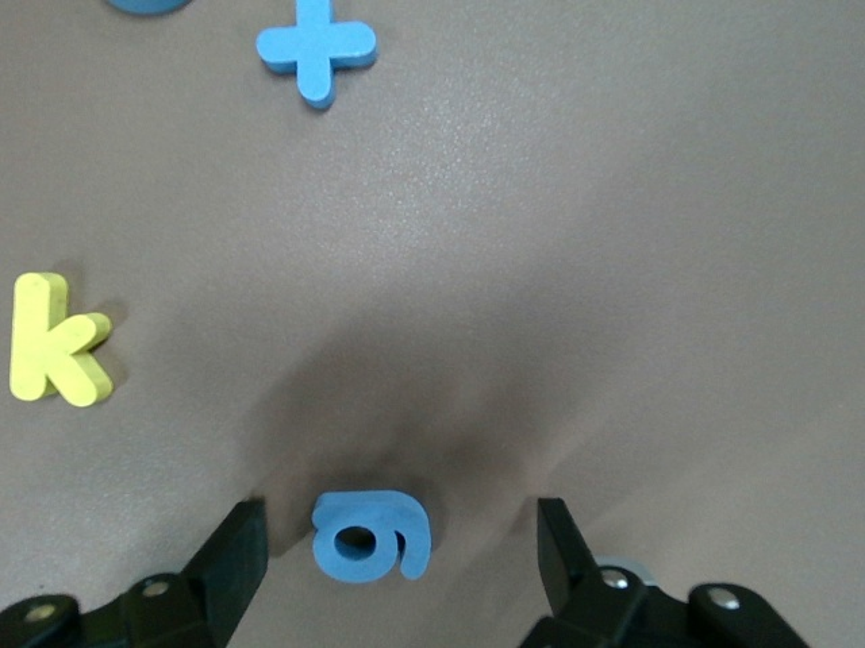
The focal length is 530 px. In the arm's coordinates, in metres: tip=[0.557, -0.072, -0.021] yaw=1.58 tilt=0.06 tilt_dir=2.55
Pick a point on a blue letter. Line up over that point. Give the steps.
Blue letter: at (372, 536)
Going straight down, the gripper lands at: (400, 516)
Offset right in the picture ~ -0.008 m
Offset up in the picture ~ 0.000 m
Picture right, in the arm's axes = (cos(yaw), sin(yaw)) = (cos(1.58), sin(1.58)) = (-0.009, 1.000)
Picture up, in the arm's axes = (-sin(yaw), cos(yaw)) = (-1.000, -0.009)
Move = offset right * picture right + offset up * picture up = -0.008 * (-0.009, 1.000) + 0.000 * (-1.000, -0.009) = (0.000, -0.008) m
Target = tip + move = (0.557, -0.072) + (0.000, -0.008) = (0.557, -0.080) m
Distance to move = sqrt(0.000**2 + (-0.008)**2) = 0.008 m
Lined up already (within 0.02 m)? 0.008 < 0.02, so yes
